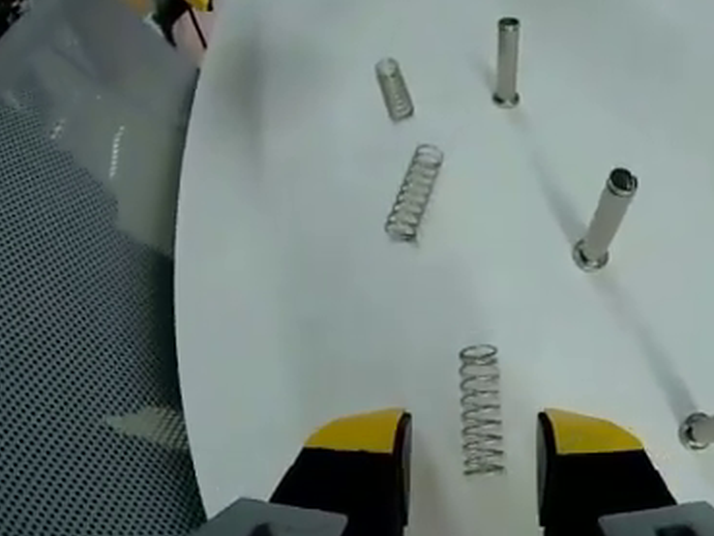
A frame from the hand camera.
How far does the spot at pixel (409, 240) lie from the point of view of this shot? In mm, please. approx. 192 mm
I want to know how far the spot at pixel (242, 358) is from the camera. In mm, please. approx. 187 mm
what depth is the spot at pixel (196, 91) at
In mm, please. approx. 316 mm
